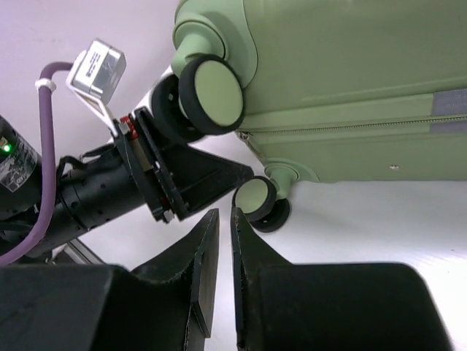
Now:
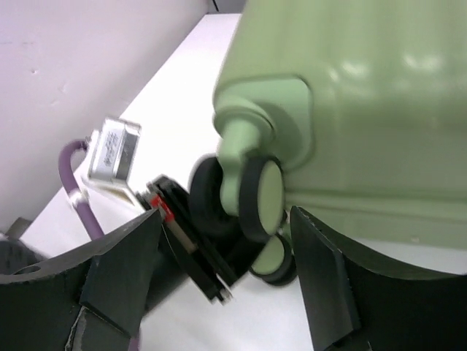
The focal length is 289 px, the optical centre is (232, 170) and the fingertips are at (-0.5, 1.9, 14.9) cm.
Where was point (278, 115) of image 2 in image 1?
[221, 23]
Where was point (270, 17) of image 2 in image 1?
out of view
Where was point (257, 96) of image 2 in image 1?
[202, 8]
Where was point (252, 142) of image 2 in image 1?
[200, 49]
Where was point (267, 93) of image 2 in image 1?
[210, 3]
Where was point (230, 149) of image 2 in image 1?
[179, 56]
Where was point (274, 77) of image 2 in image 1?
out of view
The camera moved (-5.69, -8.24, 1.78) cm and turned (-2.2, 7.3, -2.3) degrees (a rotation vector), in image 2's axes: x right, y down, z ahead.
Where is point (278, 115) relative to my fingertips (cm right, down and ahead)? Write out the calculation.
In image 1: (221, 23)
Lens distortion: small
Without the rotation = (221, 23) rotated by (2.2, -7.3, 2.3) degrees = (190, 6)
Parallax in y = 6 − 115 = -109 px
Pixels from centre = 6 − 170 = -164 px
Depth = (focal length × move down − pixels from centre × move ahead) / parallax = (289 × (-8.24) − (-164) × 1.78) / (-109) = (-2381.36 − (-291.92)) / (-109) = -2089.44 / (-109) = 19.2 cm
Right of the camera = (x − centre x) × depth / focal length = (278 − 232) × 19.2 / 289 = 3.1 cm
Down from the camera = (y − centre y) × depth / focal length = (115 − 170) × 19.2 / 289 = -3.7 cm
Offset = (right, down, depth) − fingertips = (3.1, -3.7, 19.2) − (-0.5, 1.9, 14.9) = (3.6, -5.6, 4.3) cm
Is that point where the fingertips would close? no
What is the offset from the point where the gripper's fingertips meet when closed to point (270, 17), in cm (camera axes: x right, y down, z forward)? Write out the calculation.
In image 1: out of view, so can't triangulate
Estimated depth ≈ 21.5 cm
Right of the camera = (x − centre x) × depth / focal length = (270 − 232) × 21.5 / 289 = 2.8 cm
Down from the camera = (y − centre y) × depth / focal length = (17 − 170) × 21.5 / 289 = -11.4 cm
Offset = (right, down, depth) − fingertips = (2.8, -11.4, 21.5) − (-0.5, 1.9, 14.9) = (3.3, -13.3, 6.6) cm
Is that point where the fingertips would close? no
